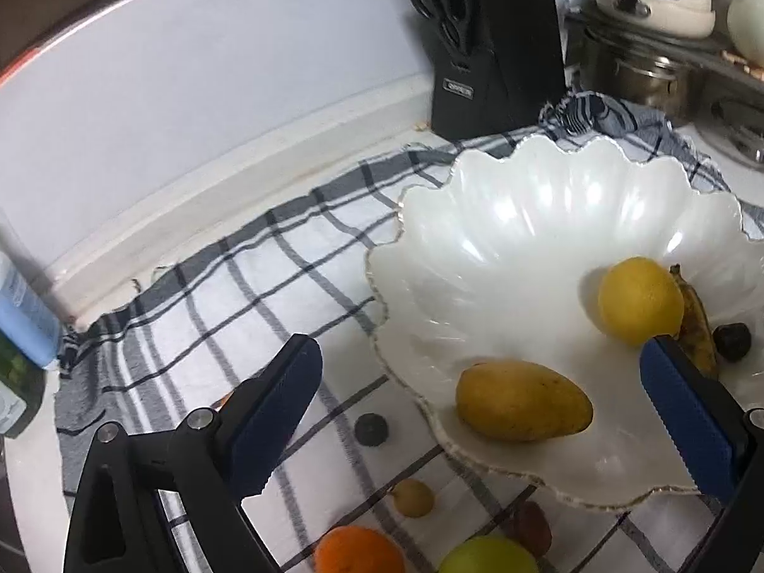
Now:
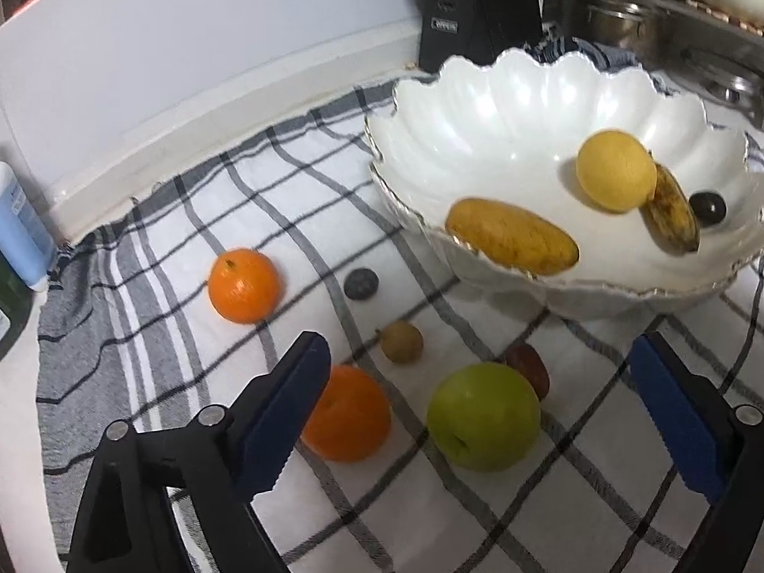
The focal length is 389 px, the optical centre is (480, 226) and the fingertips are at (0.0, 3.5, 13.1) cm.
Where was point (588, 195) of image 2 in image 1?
[608, 329]
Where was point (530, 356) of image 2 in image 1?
[535, 512]
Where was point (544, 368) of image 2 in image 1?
[547, 523]
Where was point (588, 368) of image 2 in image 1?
[589, 521]
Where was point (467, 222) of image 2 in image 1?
[477, 404]
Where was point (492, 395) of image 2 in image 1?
[493, 572]
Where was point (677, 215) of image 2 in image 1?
[700, 359]
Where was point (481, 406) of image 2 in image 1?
out of view
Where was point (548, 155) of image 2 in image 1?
[570, 264]
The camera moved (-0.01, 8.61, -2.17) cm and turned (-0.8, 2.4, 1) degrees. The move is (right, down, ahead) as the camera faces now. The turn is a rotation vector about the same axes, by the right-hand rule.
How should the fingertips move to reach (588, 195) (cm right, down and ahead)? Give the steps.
Match in image 1: (608, 329)
Lens distortion: small
Without the rotation = (608, 329) rotated by (0.8, -2.4, -1) degrees = (591, 320)
Shift in y = 320 - 195 = 125 px
Pixels from centre = 320 - 226 = 94 px
Depth = (focal length * move down - pixels from centre * move ahead) / shift = (389 * 8.61 - 94 * (-2.17)) / 125 = (3349.29 - (-203.98)) / 125 = 3553.27 / 125 = 28.4 cm
Right of the camera ≈ 8.1 cm
Down from the camera ≈ -2.3 cm
From the fingertips = (right, down, depth) - fingertips = (8.1, -2.3, 28.4) - (0.0, 3.5, 13.1) = (8.1, -5.8, 15.3) cm
Is that point where the fingertips would close? no
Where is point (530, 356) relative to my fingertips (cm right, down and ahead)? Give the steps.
Match in image 1: (535, 512)
Lens distortion: too large to triangulate
Depth ≈ 18.7 cm
Right of the camera ≈ 2.5 cm
Down from the camera ≈ 6.5 cm
From the fingertips = (right, down, depth) - fingertips = (2.5, 6.5, 18.7) - (0.0, 3.5, 13.1) = (2.5, 3.0, 5.6) cm
Is that point where the fingertips would close? no
